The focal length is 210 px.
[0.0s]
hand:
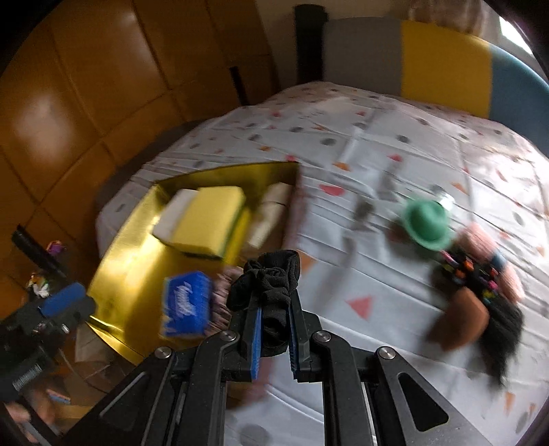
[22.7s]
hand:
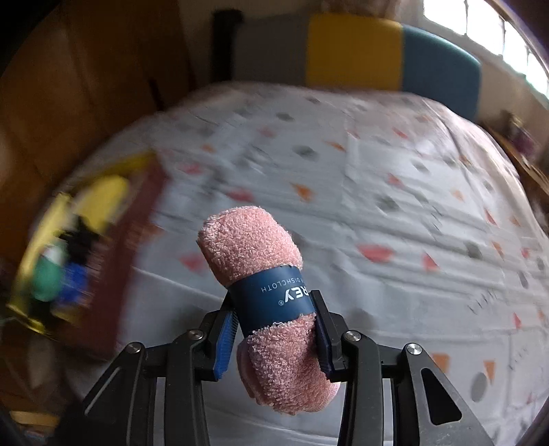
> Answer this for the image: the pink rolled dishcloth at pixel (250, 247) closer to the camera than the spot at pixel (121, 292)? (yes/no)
Yes.
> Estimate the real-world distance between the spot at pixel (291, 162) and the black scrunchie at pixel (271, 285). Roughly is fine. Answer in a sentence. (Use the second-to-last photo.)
Measured in 3D, the distance from the spot at pixel (291, 162) to the black scrunchie at pixel (271, 285) is 8 inches.
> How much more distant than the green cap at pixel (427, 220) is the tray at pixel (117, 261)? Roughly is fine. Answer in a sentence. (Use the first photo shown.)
The tray at pixel (117, 261) sits deeper in the scene than the green cap at pixel (427, 220), by 3 inches.
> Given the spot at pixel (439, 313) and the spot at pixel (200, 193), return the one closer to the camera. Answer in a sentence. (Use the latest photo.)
Comparing the spot at pixel (439, 313) and the spot at pixel (200, 193), the smaller distance from the camera belongs to the spot at pixel (439, 313).
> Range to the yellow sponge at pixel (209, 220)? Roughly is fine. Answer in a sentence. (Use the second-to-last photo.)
From the lens, the yellow sponge at pixel (209, 220) is about 10 inches away.
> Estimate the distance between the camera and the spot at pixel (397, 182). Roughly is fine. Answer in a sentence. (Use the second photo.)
The z-distance from the camera to the spot at pixel (397, 182) is 10 inches.
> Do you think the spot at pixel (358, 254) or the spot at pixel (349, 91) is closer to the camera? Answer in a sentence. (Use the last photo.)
Of the two, the spot at pixel (358, 254) and the spot at pixel (349, 91), the one nearest the camera is the spot at pixel (358, 254).
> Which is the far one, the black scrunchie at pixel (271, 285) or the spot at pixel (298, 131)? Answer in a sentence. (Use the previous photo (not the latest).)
Of the pair the black scrunchie at pixel (271, 285) and the spot at pixel (298, 131), the one farther out is the spot at pixel (298, 131).
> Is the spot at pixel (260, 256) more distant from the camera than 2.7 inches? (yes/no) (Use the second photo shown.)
Yes.
